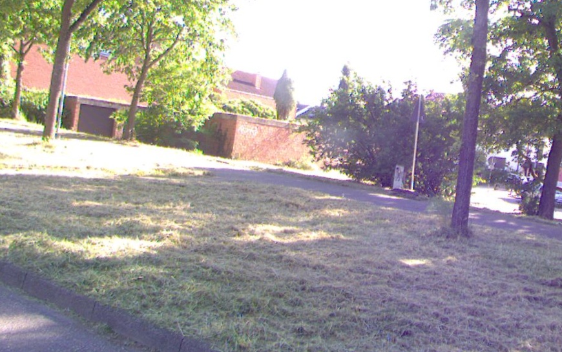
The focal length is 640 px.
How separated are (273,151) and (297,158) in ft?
6.14

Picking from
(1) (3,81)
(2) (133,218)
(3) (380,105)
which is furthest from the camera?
(1) (3,81)

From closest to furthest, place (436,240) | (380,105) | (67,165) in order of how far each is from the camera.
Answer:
(436,240), (67,165), (380,105)

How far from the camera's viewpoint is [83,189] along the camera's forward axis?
11591 millimetres

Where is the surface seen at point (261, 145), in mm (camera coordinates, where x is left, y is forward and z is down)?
(849, 33149, -1483)

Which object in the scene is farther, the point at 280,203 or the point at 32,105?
the point at 32,105

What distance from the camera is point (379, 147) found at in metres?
23.4

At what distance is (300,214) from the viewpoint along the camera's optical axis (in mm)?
11155

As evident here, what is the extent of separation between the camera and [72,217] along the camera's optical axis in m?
8.48

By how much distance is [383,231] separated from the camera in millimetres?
10026

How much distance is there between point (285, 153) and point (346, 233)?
2504 centimetres

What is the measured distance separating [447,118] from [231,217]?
56.1ft

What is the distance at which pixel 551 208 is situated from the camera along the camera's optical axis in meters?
20.9

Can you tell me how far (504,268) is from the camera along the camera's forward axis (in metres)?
7.58

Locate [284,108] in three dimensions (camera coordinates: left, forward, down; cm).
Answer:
(-35, 4211, -425)

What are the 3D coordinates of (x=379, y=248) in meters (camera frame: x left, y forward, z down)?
(-1.26, 8.05, 0.89)

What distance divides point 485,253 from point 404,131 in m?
14.6

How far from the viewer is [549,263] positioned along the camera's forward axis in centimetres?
811

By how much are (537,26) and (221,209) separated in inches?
670

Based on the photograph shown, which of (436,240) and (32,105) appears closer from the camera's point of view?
(436,240)

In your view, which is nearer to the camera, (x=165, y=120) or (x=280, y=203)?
(x=280, y=203)

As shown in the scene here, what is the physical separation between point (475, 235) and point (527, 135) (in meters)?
11.7

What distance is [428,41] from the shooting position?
2345cm
